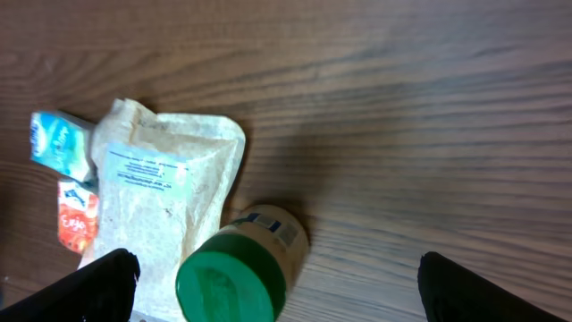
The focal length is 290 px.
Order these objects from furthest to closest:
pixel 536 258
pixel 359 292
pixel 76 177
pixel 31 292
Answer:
pixel 31 292 > pixel 76 177 > pixel 359 292 > pixel 536 258

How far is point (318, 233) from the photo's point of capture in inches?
9.14

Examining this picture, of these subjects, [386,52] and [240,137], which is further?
[240,137]

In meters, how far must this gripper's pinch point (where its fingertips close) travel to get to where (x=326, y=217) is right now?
0.14

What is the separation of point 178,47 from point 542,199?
28.4 cm

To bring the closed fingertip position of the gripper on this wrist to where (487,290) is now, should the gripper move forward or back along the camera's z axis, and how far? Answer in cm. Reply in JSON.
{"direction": "back", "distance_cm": 2.7}

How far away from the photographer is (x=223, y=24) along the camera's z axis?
0.739 ft

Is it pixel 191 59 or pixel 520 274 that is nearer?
pixel 520 274

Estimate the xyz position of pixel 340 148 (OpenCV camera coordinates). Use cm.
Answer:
(4.2, -0.8, 21.4)

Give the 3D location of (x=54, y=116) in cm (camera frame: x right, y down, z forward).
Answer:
(-21.6, -4.1, 27.1)

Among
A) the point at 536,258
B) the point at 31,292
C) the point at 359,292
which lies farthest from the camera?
the point at 31,292

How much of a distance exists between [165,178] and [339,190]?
0.443ft

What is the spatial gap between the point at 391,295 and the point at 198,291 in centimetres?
14.5

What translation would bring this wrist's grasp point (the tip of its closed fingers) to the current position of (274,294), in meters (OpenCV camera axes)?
(-0.005, 0.041, 0.067)

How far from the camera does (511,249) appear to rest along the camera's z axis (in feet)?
0.62

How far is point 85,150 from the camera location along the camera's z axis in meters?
0.26

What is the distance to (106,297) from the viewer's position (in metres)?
0.08

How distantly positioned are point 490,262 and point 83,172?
339mm

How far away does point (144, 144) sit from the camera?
0.752ft

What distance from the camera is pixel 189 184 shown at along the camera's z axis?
0.744 ft

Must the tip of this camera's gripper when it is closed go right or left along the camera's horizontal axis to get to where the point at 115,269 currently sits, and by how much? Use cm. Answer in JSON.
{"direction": "left", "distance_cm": 4.7}

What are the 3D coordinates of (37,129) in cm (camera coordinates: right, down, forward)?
(-23.6, -2.9, 27.5)

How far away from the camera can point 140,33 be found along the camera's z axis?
25.1 centimetres

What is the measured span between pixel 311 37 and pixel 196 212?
159 mm

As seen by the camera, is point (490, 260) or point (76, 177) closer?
point (490, 260)

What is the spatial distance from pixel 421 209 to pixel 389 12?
13.5 cm

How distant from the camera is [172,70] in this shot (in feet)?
0.81
